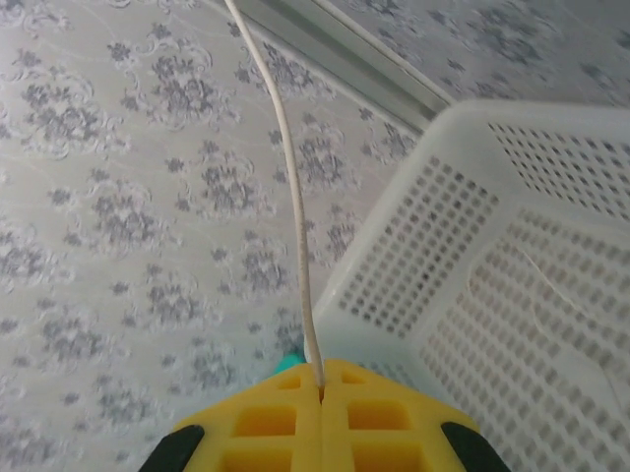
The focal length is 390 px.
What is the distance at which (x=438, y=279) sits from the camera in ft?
1.216

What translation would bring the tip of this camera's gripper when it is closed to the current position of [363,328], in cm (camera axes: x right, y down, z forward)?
(4.5, 5.5, 28.1)

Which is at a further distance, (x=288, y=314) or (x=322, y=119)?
(x=288, y=314)

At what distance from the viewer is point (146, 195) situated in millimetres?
309

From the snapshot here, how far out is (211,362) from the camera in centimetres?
37.8

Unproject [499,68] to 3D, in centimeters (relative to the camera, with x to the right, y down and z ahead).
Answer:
(11.6, -10.7, 24.2)

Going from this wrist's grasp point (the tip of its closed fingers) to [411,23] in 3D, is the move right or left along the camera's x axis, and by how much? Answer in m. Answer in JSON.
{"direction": "right", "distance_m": 0.061}

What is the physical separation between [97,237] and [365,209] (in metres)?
0.238

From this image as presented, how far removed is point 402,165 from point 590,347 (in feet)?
0.649

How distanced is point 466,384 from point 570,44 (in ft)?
0.844

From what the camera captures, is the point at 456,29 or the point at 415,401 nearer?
the point at 415,401

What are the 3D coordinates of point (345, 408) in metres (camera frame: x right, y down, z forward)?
(0.005, 0.031, 0.069)

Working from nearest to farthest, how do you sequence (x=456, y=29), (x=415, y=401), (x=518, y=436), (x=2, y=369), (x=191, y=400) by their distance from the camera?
(x=415, y=401) → (x=456, y=29) → (x=518, y=436) → (x=2, y=369) → (x=191, y=400)

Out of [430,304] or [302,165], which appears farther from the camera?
[430,304]

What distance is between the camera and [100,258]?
0.312 metres

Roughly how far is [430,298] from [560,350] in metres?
0.123

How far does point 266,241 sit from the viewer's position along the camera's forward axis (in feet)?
1.172

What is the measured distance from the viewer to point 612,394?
237mm

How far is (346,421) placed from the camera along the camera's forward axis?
0.065m

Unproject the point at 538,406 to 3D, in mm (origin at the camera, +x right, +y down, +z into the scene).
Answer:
(157, 120, 269)

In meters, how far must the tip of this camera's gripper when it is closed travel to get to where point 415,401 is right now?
0.029

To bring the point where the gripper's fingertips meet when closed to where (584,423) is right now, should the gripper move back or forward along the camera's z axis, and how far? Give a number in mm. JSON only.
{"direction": "forward", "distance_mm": 150}

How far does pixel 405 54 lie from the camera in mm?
295

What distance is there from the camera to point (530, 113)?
24.7 cm

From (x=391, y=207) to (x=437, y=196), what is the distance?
0.144 ft

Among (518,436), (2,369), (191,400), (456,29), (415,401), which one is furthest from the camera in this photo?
(191,400)

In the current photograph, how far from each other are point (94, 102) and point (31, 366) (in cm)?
22.6
